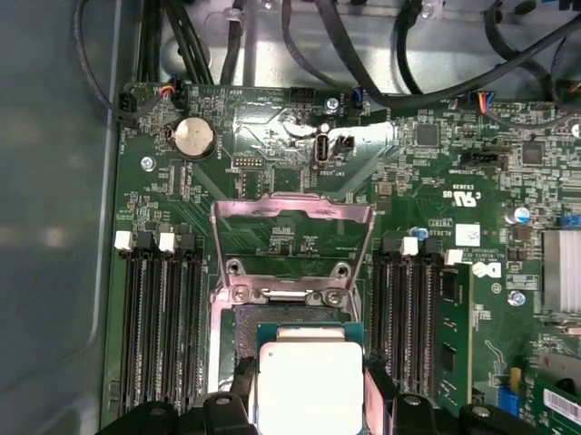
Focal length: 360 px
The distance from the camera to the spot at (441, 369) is 175 mm.
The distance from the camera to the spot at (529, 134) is 195 mm.
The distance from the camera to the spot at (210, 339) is 181 mm.
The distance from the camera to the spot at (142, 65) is 205 mm.
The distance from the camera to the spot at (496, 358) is 187 mm.
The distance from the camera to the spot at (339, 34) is 138 mm.
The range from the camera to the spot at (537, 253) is 191 mm.
